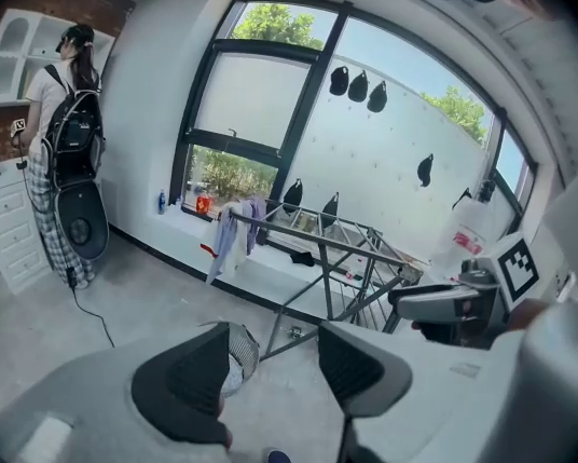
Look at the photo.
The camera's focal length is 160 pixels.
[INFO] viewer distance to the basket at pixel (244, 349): 689 millimeters.
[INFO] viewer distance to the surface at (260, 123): 1083 millimeters.
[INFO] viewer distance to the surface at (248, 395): 590 millimeters.
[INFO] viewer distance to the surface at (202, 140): 1123 millimeters.
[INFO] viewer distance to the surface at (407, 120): 979 millimeters.
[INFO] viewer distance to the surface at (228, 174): 1285 millimeters.
